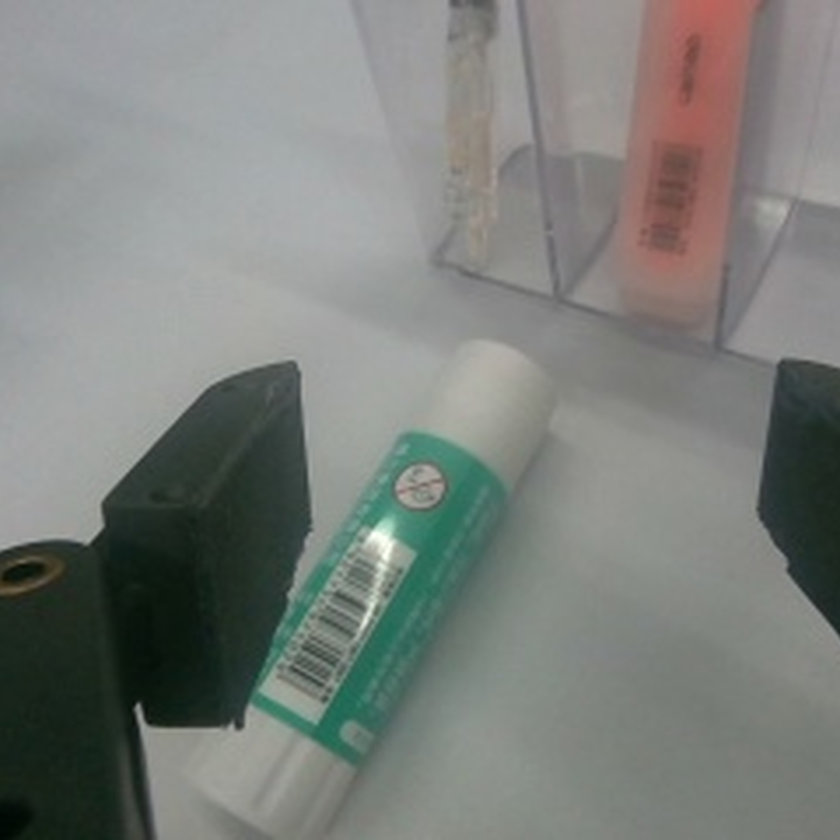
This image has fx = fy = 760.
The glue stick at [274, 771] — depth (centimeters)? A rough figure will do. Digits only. 12
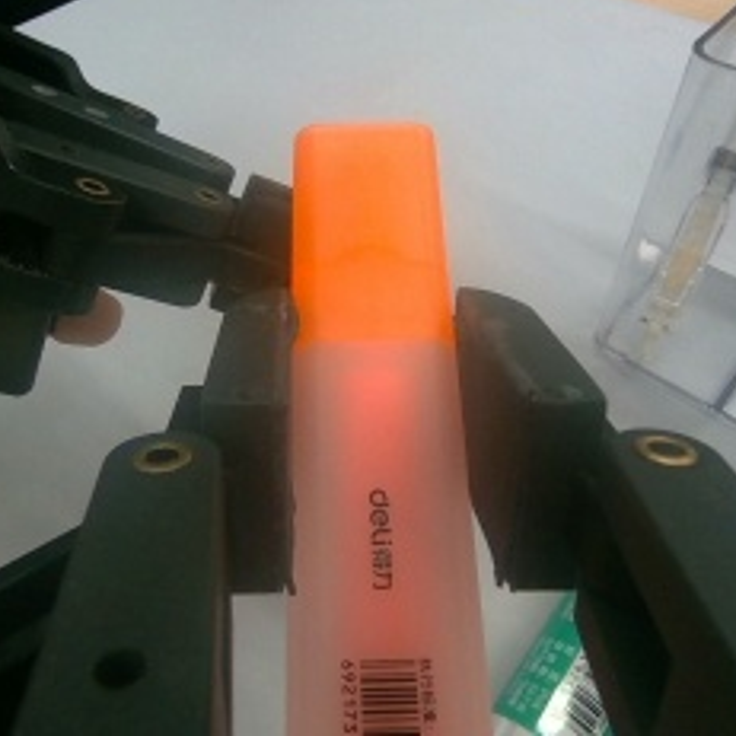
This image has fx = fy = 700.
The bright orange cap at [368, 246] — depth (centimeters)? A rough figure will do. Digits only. 10
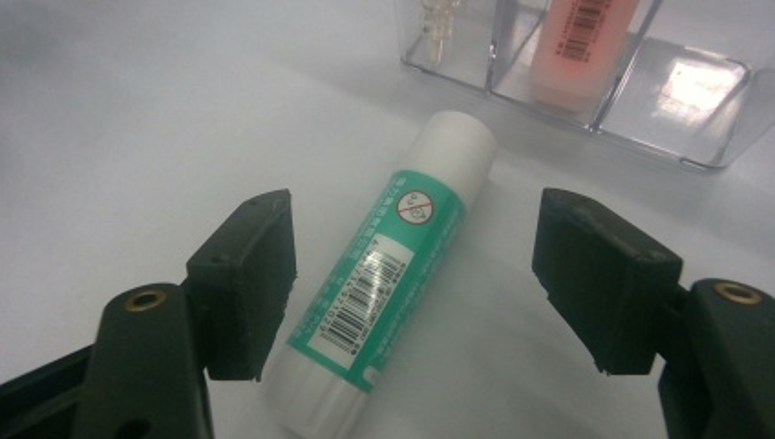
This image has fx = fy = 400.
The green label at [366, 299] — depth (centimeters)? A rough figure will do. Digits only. 10
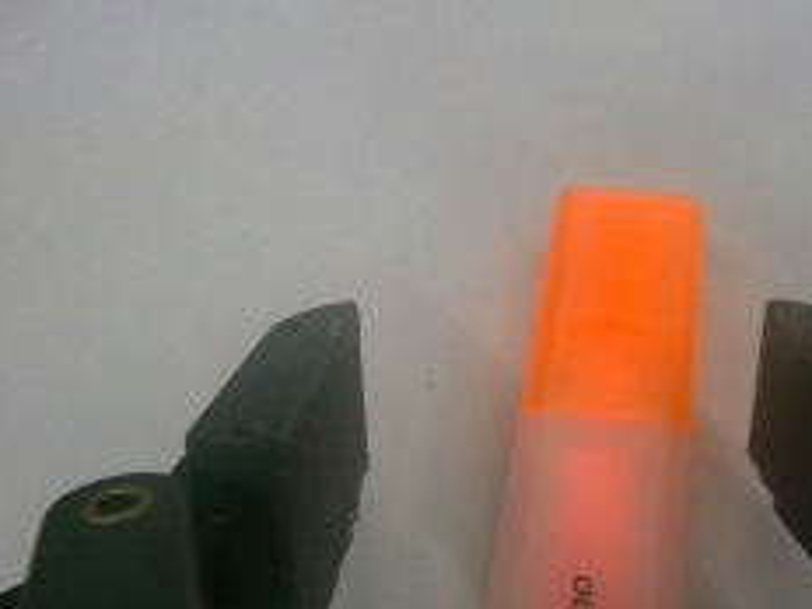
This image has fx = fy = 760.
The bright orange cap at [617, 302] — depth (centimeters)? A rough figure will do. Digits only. 11
